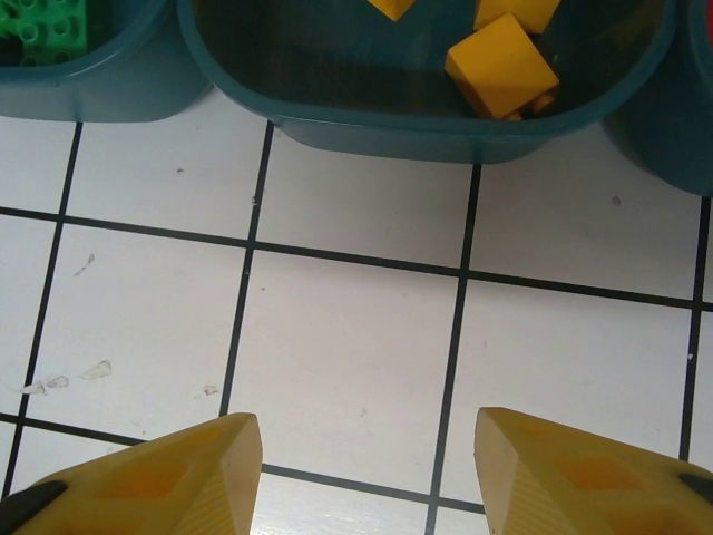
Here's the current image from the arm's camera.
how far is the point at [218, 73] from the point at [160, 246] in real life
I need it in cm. 9.9 centimetres
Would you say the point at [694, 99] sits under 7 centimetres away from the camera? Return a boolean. false
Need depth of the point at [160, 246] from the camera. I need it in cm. 21.2 centimetres
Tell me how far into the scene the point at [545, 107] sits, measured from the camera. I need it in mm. 191 millimetres
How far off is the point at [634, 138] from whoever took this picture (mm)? 180 millimetres
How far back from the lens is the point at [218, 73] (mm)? 146 millimetres
